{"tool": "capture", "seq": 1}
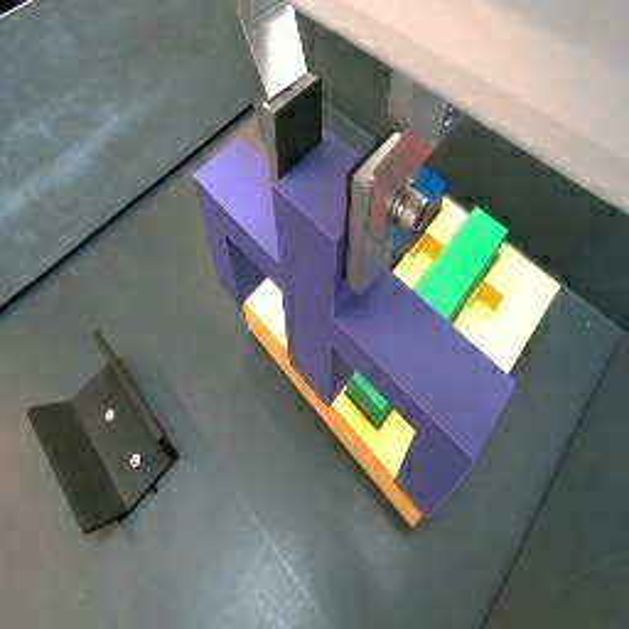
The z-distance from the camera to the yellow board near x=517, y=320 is 36.9 cm.
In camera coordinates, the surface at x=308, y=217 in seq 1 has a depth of 13.5 cm.
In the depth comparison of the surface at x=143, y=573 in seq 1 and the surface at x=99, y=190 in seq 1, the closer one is the surface at x=143, y=573 in seq 1.
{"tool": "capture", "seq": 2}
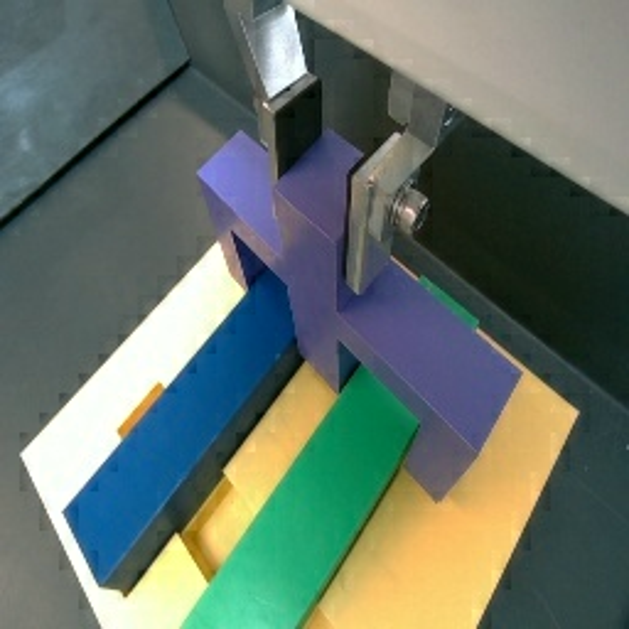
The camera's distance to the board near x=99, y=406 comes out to 23.7 cm.
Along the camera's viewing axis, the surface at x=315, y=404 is 22.4 cm out.
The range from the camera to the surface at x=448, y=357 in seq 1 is 14.9 cm.
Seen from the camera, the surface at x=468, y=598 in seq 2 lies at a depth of 18.0 cm.
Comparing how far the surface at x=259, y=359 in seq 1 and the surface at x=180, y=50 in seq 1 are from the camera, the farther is the surface at x=180, y=50 in seq 1.
